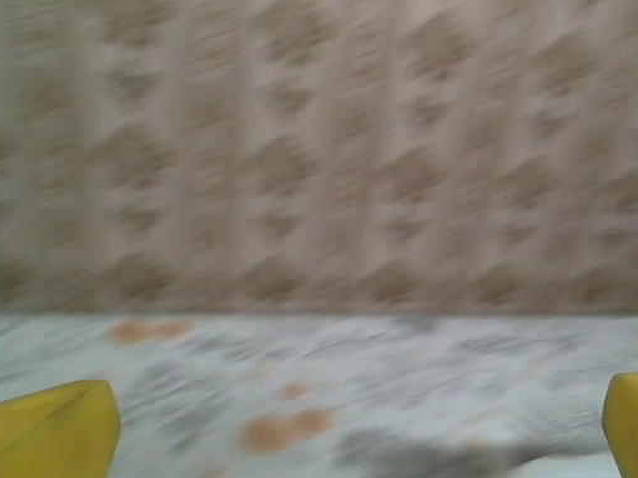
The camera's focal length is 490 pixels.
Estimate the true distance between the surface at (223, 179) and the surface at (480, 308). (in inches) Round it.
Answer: 14
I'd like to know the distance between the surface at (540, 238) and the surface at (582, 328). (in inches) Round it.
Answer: 5
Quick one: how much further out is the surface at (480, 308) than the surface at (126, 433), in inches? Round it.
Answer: 9
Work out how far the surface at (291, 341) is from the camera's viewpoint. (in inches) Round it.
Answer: 20
